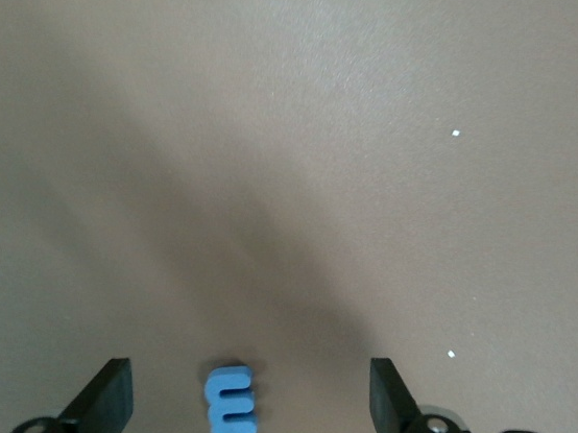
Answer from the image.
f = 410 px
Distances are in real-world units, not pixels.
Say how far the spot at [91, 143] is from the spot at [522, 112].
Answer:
Approximately 20.3 cm
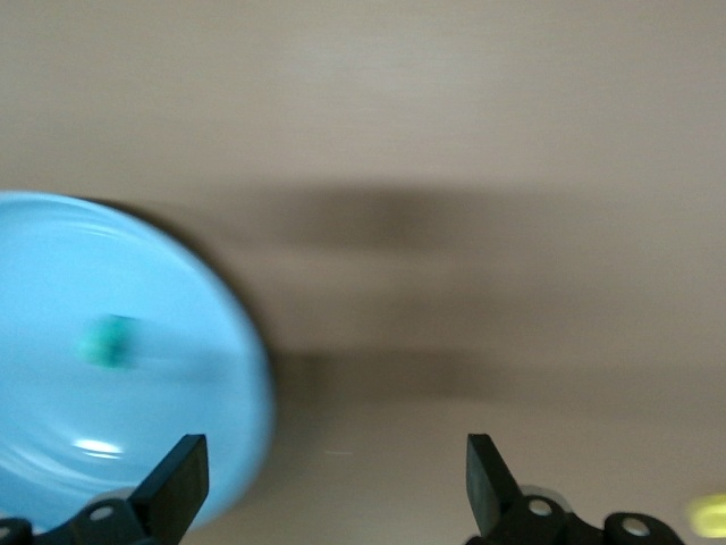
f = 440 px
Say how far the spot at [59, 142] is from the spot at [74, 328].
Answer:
Approximately 9.6 cm
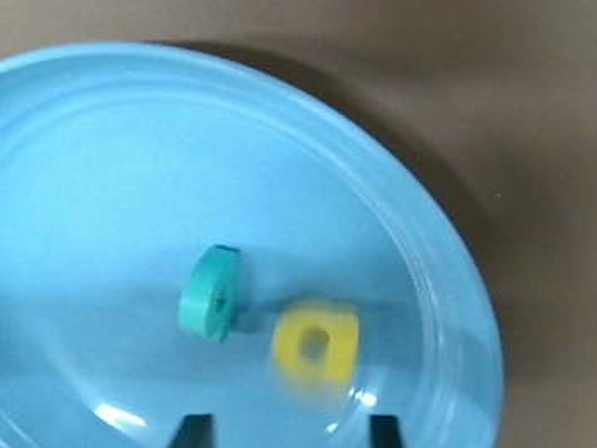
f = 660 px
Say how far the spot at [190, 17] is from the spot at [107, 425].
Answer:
Approximately 14.6 cm
